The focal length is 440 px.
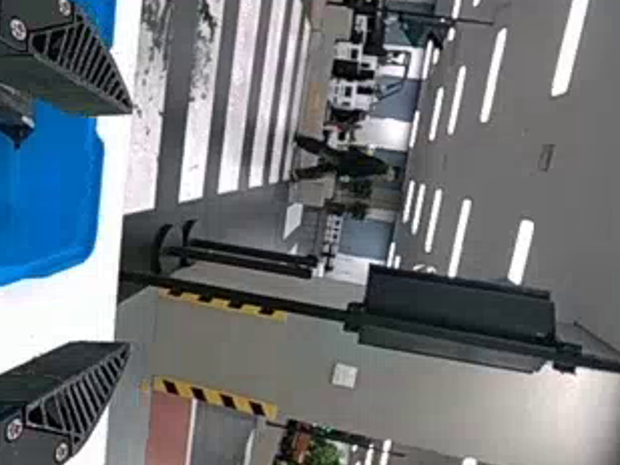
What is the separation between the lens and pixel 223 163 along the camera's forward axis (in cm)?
332.9

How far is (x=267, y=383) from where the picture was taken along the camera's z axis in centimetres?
255.4

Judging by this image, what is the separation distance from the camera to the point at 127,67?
552mm

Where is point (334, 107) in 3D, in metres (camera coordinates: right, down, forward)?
(0.514, -2.765, 9.581)

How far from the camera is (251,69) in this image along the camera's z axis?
11.857 feet

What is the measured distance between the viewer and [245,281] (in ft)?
9.043

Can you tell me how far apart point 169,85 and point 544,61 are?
4.012m

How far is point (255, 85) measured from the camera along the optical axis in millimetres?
3793

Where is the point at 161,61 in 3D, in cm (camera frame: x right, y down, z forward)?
(-73.9, -85.4, 210.4)

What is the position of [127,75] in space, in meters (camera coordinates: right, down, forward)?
(-0.242, -0.209, 0.557)

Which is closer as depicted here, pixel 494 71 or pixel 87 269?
pixel 87 269

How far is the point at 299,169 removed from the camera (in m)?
6.798

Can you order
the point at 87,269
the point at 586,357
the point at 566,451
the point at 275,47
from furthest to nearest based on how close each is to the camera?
the point at 275,47 > the point at 566,451 > the point at 586,357 > the point at 87,269

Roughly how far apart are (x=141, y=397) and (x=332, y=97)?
773.2 centimetres

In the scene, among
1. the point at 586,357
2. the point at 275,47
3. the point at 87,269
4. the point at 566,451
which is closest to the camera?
the point at 87,269

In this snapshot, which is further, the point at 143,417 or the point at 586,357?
the point at 143,417

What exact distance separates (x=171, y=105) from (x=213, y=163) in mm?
844

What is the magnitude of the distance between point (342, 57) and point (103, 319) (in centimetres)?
916.0

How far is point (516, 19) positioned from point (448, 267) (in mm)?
3539

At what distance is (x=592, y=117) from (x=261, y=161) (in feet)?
9.568

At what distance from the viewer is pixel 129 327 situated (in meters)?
2.224

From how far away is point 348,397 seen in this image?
8.241 feet

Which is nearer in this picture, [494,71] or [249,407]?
[249,407]
